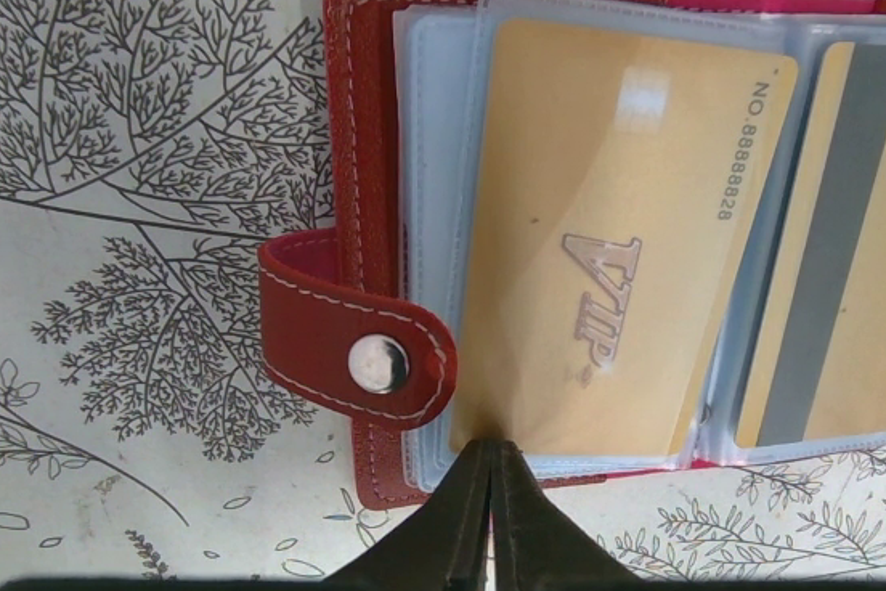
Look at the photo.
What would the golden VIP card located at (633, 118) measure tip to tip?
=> 0.083 m
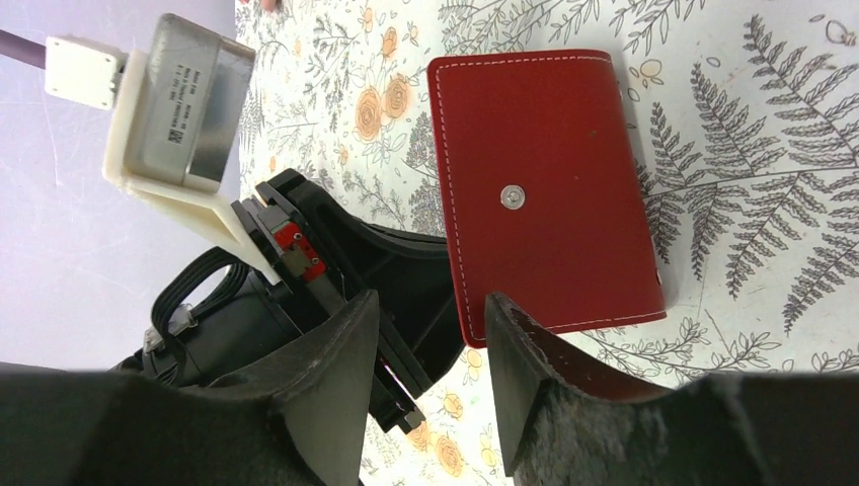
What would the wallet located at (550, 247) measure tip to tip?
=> 0.106 m
